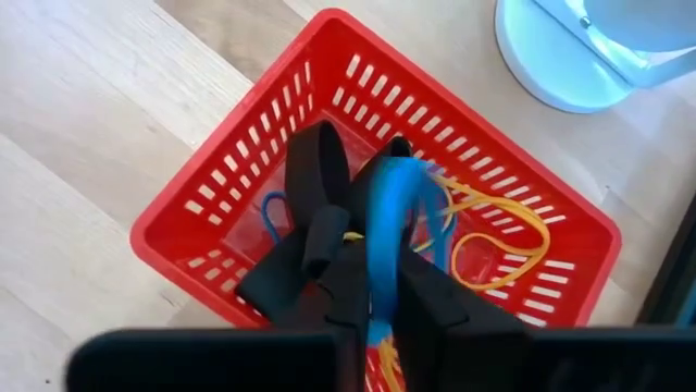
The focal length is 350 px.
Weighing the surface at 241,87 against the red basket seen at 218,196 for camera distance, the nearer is the red basket seen at 218,196.
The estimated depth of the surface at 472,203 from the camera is 0.171 m.
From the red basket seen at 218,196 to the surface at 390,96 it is 0.100 m.
